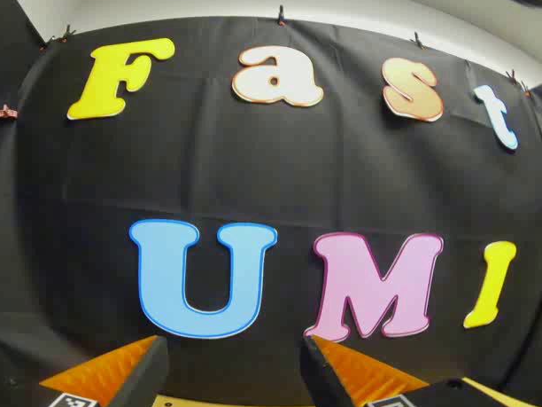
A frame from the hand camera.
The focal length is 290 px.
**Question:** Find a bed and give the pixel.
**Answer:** Not in the image

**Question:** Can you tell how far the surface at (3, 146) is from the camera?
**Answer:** Roughly 61.0 cm

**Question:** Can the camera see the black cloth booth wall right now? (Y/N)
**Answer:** Y

